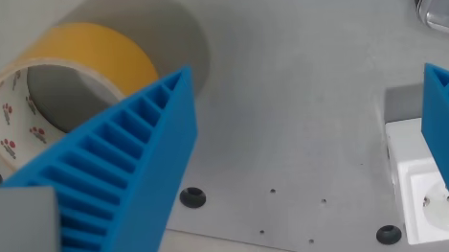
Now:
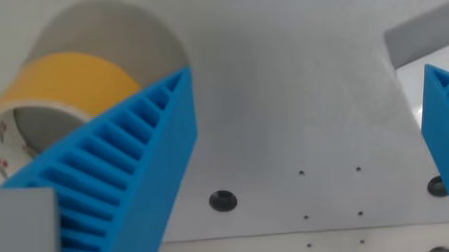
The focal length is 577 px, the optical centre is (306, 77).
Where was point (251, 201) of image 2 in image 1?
[218, 204]
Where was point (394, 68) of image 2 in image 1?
[385, 122]
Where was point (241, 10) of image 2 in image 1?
[270, 32]
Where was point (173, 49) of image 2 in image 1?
[197, 49]
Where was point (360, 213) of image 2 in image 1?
[311, 240]
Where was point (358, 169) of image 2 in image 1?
[323, 201]
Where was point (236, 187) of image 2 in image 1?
[209, 186]
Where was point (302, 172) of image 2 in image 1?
[273, 191]
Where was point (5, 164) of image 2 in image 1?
[10, 110]
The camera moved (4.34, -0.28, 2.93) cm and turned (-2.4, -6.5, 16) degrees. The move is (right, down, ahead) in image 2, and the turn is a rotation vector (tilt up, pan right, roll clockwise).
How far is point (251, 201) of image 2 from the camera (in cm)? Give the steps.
Match in image 1: (218, 204)
Lens distortion: small
Corrected for the turn = (218, 204) rotated by (2.4, 6.5, -16) degrees = (318, 188)
Parallax in x = 318 - 251 = 67 px
Pixels from centre = 318 - 306 = 12 px
Depth = (focal length * move right - pixels from centre * move ahead) / parallax = (577 * 4.34 - 12 * 2.93) / 67 = (2504.18 - 35.16) / 67 = 2469.02 / 67 = 36.9 cm
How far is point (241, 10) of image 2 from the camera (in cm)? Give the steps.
Match in image 1: (270, 32)
Lens distortion: small
Corrected for the turn = (270, 32) rotated by (2.4, 6.5, -16) degrees = (320, 11)
Parallax in x = 320 - 241 = 79 px
Pixels from centre = 320 - 306 = 14 px
Depth = (focal length * move right - pixels from centre * move ahead) / parallax = (577 * 4.34 - 14 * 2.93) / 79 = (2504.18 - 41.02) / 79 = 2463.16 / 79 = 31.2 cm
